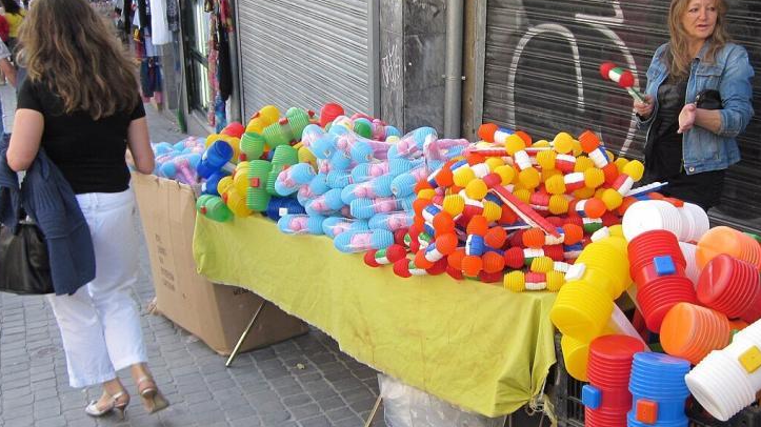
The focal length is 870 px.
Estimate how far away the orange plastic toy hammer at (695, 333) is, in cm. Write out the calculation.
Edge pixels: (663, 317), (728, 343)
True size parallel to the image plane: about 18.6 cm
Apparent size = sqrt((728 - 663)^2 + (343 - 317)^2) = 70 px
Distance from the camera = focal length * true size / apparent size = 870 * 18.6 / 70 = 231.2 cm
